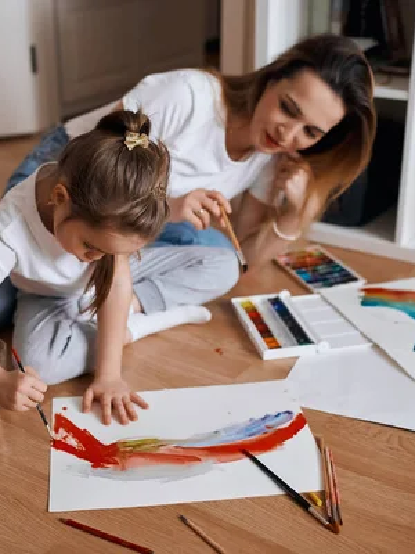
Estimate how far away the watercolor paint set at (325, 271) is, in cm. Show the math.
Opposite edges: (274, 260), (364, 281)
Real size across the line of sight: about 19.7 cm
Size in the image = sqrt((364 - 274)^2 + (281 - 260)^2) = 92 px
Focal length: about 790 px
Distance from the camera = focal length * real size / size in the image = 790 * 19.7 / 92 = 169.2 cm
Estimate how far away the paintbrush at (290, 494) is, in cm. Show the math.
Opposite edges: (243, 450), (334, 530)
Real size across the line of sight: about 15.9 cm
Size in the image = sqrt((334 - 243)^2 + (530 - 450)^2) = 121 px
Distance from the camera = focal length * real size / size in the image = 790 * 15.9 / 121 = 103.8 cm
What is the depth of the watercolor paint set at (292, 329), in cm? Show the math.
Opposite edges: (231, 299), (371, 345)
Real size across the line of sight: about 26.9 cm
Size in the image = sqrt((371 - 231)^2 + (345 - 299)^2) = 147 px
Distance from the camera = focal length * real size / size in the image = 790 * 26.9 / 147 = 144.6 cm
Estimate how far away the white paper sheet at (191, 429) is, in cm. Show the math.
Opposite edges: (49, 458), (315, 437)
Real size across the line of sight: about 37.1 cm
Size in the image = sqrt((315 - 49)^2 + (458 - 437)^2) = 267 px
Distance from the camera = focal length * real size / size in the image = 790 * 37.1 / 267 = 109.8 cm
